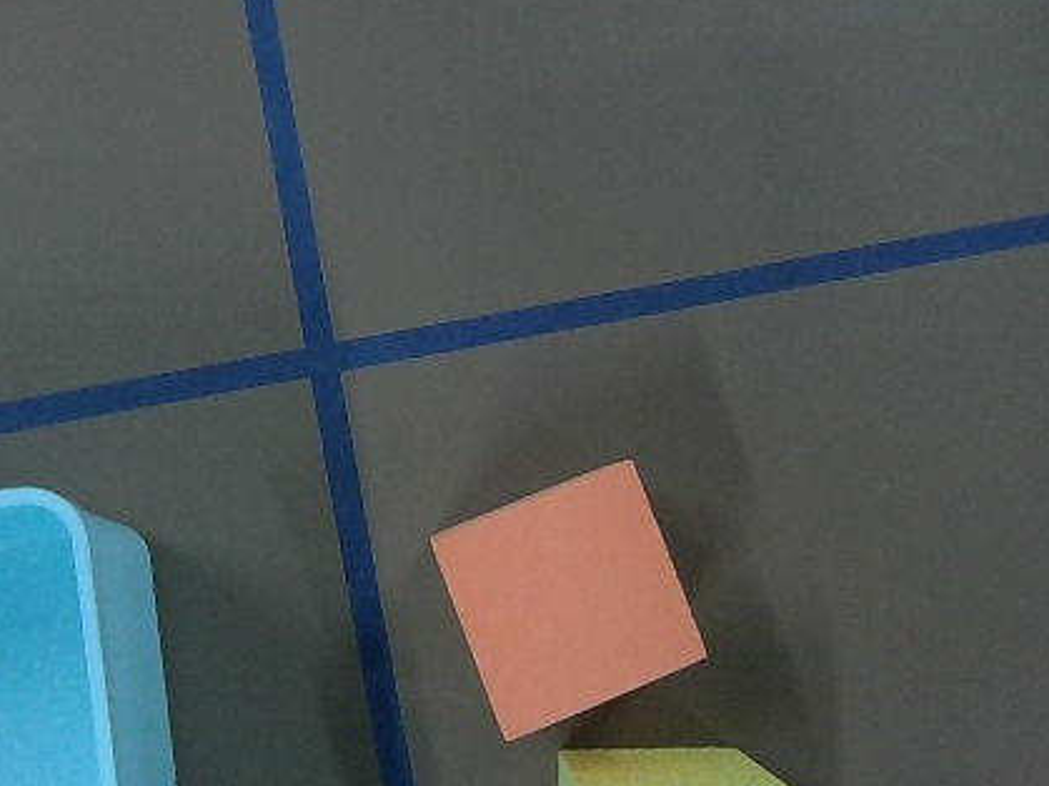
Query: Looking at the orange cube at 574,609, how wide is it? Reply in plain English.
Result: For the orange cube at 574,609, the width is 2.5 inches.
Query: What is the distance between the camera and the orange cube at 574,609? Reply in plain English.
Result: From the look of it, the orange cube at 574,609 is 13.0 inches from the camera.
